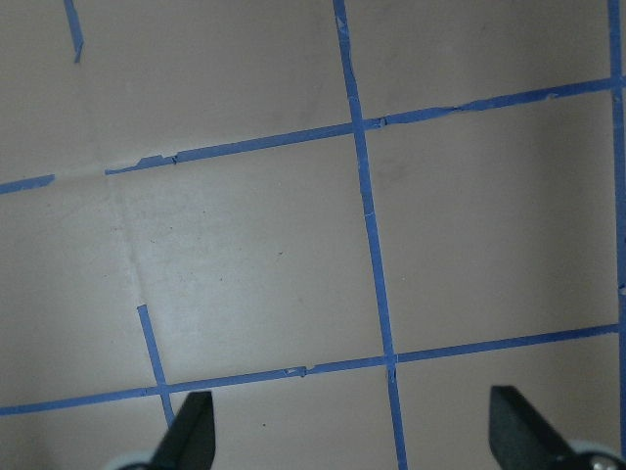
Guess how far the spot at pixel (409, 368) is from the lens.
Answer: 19 in
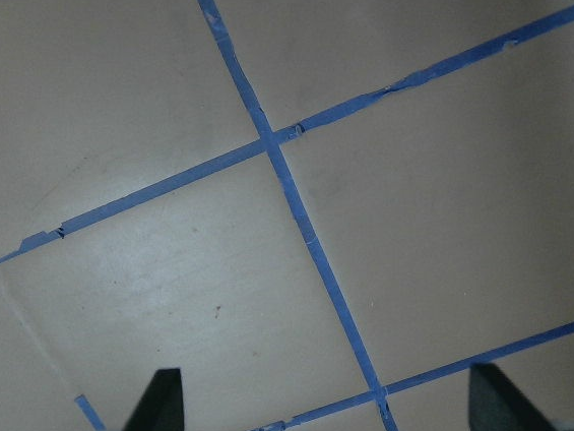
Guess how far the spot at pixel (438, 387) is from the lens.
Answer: 16 in
